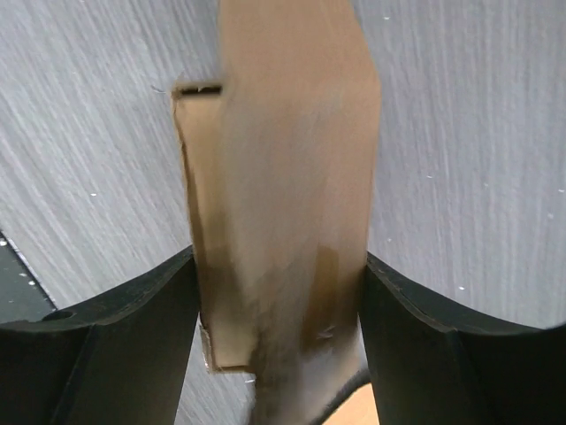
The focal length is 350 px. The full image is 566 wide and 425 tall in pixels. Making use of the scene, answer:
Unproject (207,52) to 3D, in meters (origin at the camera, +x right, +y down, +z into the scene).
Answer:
(-0.041, -0.085, 0.185)

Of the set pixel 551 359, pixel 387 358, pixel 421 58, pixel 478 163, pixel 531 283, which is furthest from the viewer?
pixel 531 283

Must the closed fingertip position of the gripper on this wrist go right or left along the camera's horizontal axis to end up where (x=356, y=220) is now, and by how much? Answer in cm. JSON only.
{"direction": "right", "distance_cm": 2.6}

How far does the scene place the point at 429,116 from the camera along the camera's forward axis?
0.733ft

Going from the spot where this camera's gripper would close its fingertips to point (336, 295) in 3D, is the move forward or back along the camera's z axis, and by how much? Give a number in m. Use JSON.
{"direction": "back", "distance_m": 0.031}

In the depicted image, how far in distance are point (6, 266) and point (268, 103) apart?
0.21 meters

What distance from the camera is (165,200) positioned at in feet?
0.70

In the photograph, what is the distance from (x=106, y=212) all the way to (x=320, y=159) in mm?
163

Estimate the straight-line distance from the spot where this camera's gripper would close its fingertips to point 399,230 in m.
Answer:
0.14

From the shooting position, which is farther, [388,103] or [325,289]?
[388,103]

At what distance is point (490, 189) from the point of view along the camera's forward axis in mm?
256

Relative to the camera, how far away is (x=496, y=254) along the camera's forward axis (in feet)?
0.93

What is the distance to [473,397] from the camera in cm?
6.0

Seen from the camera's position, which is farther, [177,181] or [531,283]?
[531,283]

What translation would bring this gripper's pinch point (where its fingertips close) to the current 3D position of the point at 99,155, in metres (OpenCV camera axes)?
(-0.102, -0.050, 0.046)

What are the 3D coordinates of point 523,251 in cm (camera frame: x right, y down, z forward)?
(20.2, 3.3, 28.9)

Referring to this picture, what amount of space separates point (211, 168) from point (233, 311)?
2.10 inches

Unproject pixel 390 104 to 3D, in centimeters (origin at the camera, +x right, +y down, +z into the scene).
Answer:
(6.6, -6.7, 21.6)

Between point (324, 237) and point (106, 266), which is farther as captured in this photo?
point (106, 266)

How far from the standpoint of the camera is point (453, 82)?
0.712 feet

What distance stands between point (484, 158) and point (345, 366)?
0.623 feet

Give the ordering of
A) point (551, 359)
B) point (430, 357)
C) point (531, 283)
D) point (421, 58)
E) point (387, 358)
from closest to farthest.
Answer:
point (551, 359)
point (430, 357)
point (387, 358)
point (421, 58)
point (531, 283)

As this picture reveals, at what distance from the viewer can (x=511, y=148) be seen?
0.803 ft

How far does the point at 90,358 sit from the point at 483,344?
66mm

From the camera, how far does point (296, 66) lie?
0.301ft

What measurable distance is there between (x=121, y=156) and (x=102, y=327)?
0.15 meters

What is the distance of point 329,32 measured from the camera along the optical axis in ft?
0.31
